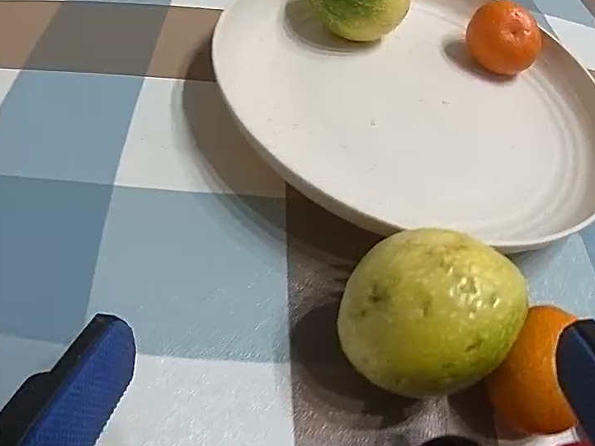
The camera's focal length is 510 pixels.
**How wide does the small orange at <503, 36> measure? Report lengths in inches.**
1.6 in

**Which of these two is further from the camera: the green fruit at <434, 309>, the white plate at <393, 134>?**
The white plate

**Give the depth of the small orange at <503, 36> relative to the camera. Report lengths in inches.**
10.0 in

